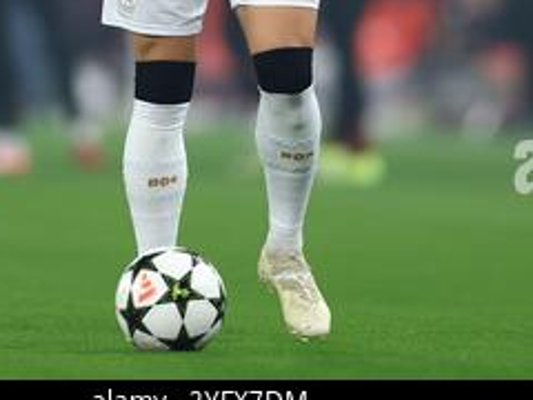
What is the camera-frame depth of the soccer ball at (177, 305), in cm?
569.5
